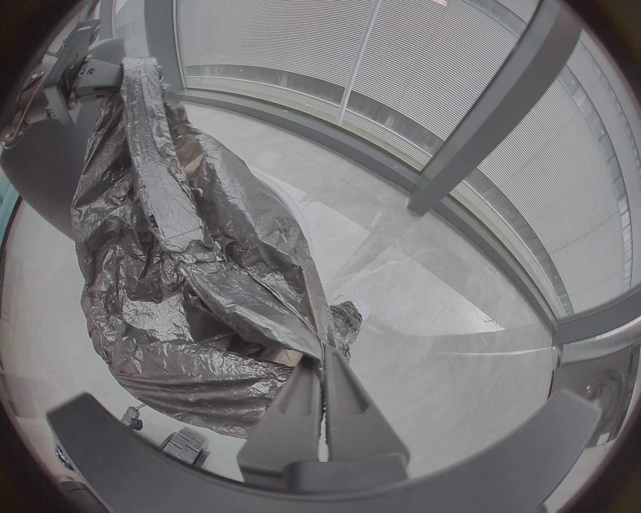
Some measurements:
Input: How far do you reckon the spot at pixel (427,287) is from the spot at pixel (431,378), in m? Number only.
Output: 0.242
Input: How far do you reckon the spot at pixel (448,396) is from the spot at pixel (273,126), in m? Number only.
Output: 1.080
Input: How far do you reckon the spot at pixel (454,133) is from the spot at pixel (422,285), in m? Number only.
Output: 0.467
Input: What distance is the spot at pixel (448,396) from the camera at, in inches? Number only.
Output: 12.4
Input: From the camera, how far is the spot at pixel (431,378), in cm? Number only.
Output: 33.1
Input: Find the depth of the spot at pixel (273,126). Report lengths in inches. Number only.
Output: 23.1
